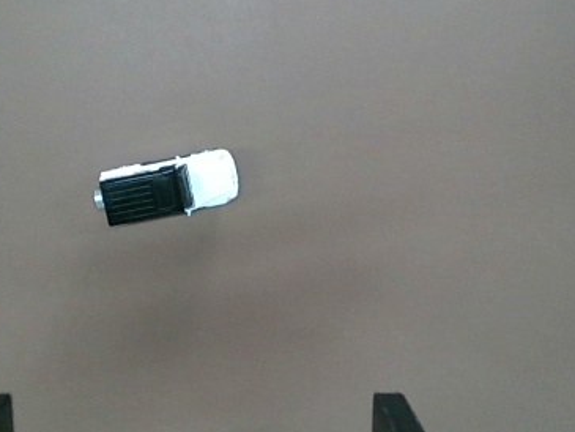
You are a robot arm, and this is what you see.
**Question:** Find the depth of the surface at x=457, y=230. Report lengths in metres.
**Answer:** 0.620 metres

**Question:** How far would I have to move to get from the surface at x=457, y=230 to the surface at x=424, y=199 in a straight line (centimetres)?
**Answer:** 4.7 centimetres

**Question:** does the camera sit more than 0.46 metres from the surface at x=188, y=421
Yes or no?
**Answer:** yes

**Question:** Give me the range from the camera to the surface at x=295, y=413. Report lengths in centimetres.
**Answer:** 64.3 centimetres

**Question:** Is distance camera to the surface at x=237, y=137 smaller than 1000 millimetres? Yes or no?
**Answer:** yes

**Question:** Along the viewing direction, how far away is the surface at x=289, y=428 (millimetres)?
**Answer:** 646 millimetres

